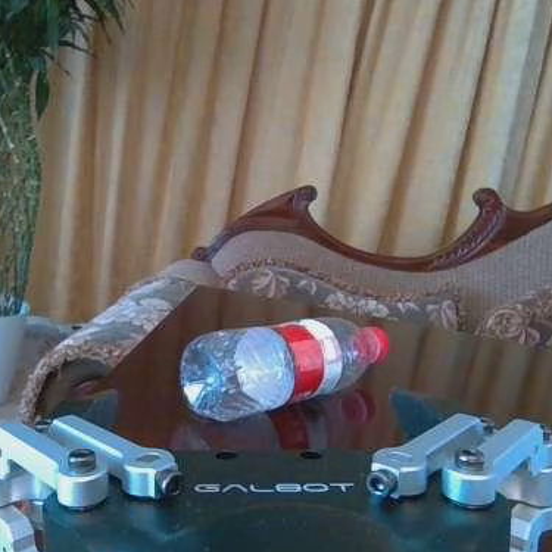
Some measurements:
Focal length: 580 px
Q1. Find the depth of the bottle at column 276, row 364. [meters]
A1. 0.418 m

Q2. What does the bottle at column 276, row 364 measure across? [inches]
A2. 2.4 in

